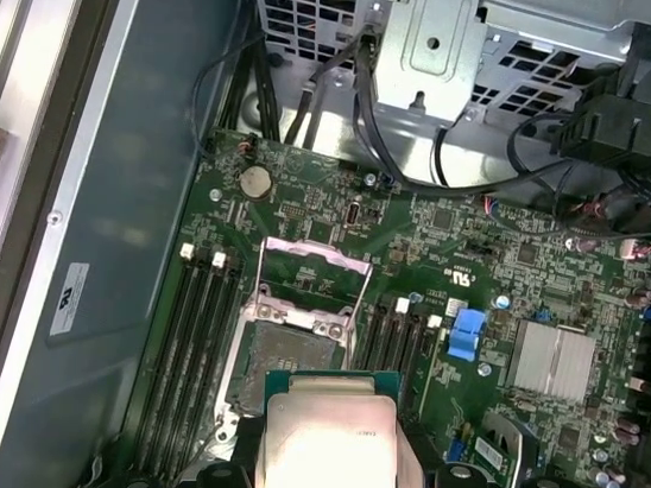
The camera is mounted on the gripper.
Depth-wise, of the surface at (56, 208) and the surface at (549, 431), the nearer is the surface at (56, 208).
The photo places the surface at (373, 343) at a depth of 29 centimetres.
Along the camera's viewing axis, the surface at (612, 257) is 31 centimetres out.
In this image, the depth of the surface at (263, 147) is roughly 31 centimetres.
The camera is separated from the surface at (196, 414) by 29 centimetres.
